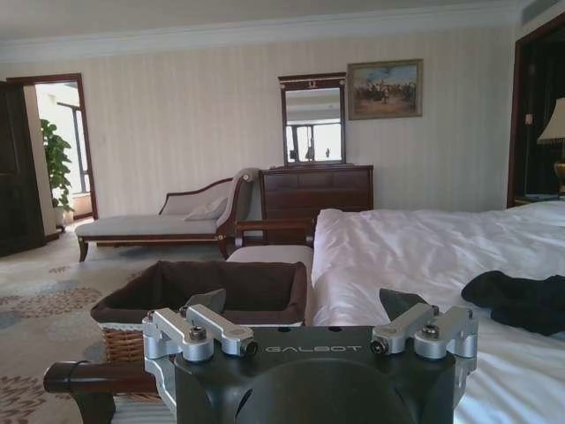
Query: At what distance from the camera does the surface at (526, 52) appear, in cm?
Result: About 353.0 centimeters.
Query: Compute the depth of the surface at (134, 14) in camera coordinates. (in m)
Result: About 3.468 meters.
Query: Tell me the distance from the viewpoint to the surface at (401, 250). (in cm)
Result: About 113.9 centimeters.
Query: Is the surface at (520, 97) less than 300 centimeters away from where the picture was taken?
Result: No.
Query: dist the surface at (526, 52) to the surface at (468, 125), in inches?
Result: About 33.8 inches.
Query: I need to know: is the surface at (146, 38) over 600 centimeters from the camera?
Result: No.
